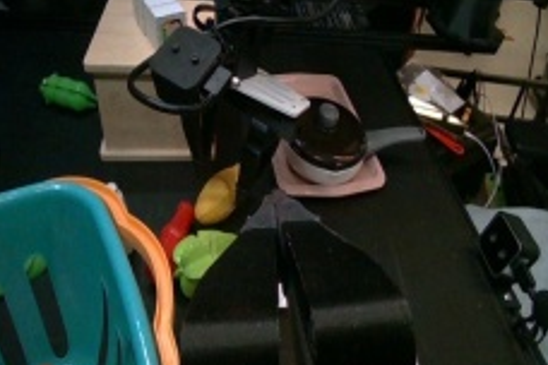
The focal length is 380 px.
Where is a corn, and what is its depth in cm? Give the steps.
Location: (217, 200)
Opposite edges: (201, 192), (237, 196)
Span in pixels = √((237 - 201)² + (196 - 192)²) = 36 px
Actual span ≈ 4.0 cm
Distance = focal length · actual span / span in pixels = 380 · 4.0 / 36 = 42.2 cm
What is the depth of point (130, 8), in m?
0.484
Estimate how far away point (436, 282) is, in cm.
41.1
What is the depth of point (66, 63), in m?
0.597
